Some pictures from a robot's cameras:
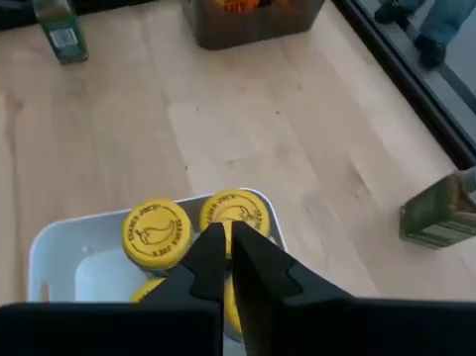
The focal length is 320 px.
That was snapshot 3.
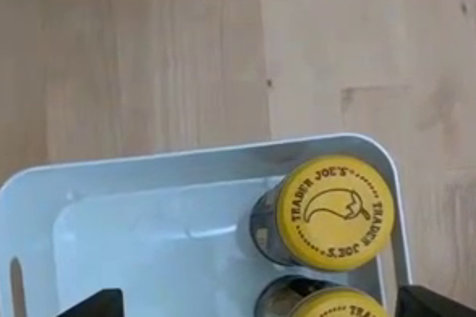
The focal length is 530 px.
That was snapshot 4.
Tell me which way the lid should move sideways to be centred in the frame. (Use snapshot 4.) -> left
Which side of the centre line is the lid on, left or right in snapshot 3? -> left
